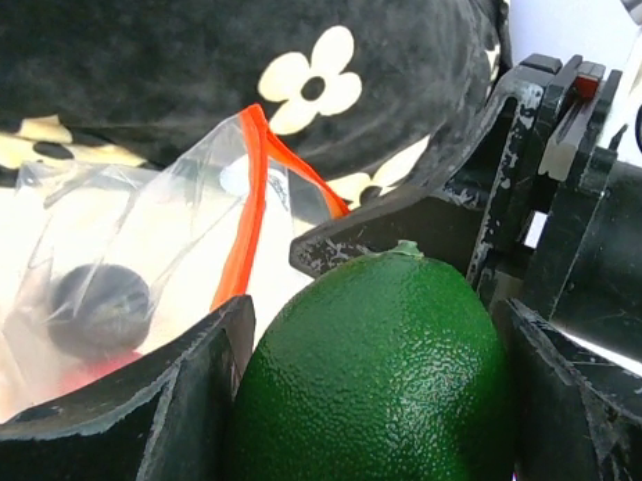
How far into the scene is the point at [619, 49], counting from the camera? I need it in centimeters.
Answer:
It's about 61.8cm away.
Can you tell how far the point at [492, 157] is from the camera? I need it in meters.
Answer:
It's 0.155m away.
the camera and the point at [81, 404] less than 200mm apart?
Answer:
yes
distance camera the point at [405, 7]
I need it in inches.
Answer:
Approximately 20.6in.
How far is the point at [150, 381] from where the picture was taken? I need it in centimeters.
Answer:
I'd estimate 9.2cm.
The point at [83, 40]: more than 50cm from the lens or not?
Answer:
no
